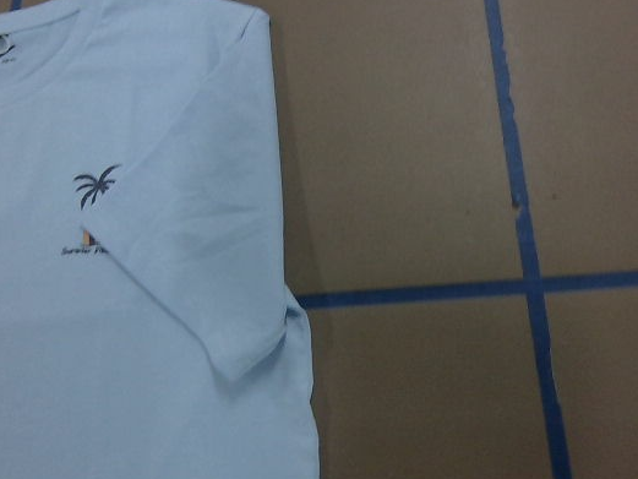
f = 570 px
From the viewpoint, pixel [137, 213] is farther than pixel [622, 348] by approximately 84 millimetres.
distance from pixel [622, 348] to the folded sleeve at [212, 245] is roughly 265 millimetres
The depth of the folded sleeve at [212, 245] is 394 millimetres.
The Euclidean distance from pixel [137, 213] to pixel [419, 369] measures 225 millimetres.
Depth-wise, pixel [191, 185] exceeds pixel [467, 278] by 55 millimetres.
